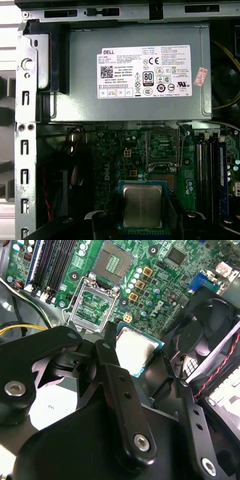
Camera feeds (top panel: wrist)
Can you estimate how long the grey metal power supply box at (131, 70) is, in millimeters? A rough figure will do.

115mm

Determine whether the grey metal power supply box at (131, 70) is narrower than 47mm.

no

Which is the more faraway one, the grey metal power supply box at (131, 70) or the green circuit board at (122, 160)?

the green circuit board

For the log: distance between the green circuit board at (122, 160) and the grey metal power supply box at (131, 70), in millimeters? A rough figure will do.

172mm

